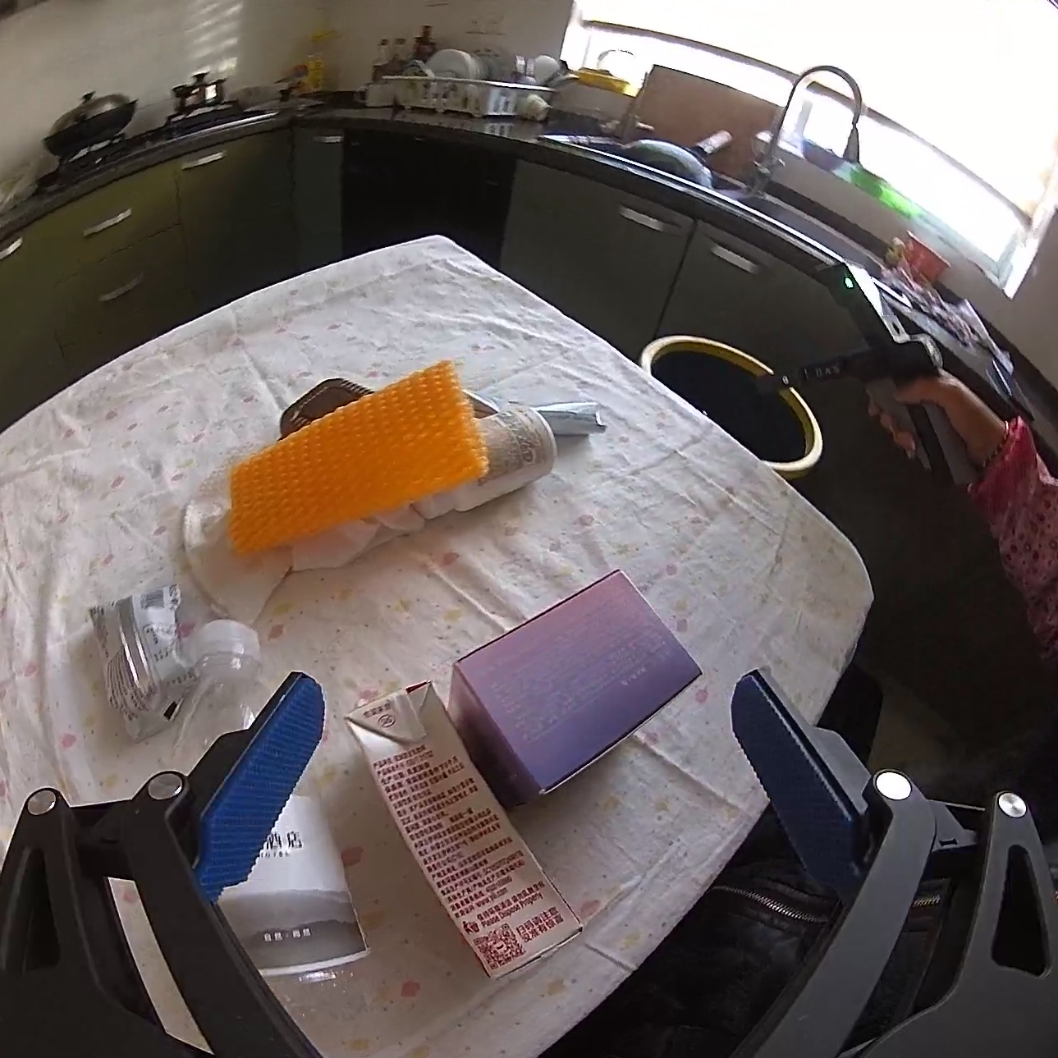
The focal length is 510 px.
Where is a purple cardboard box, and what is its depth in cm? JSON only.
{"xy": [556, 690], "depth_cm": 16.4}
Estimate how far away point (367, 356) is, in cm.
37.9
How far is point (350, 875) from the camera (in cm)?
17.5
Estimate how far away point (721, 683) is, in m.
0.260
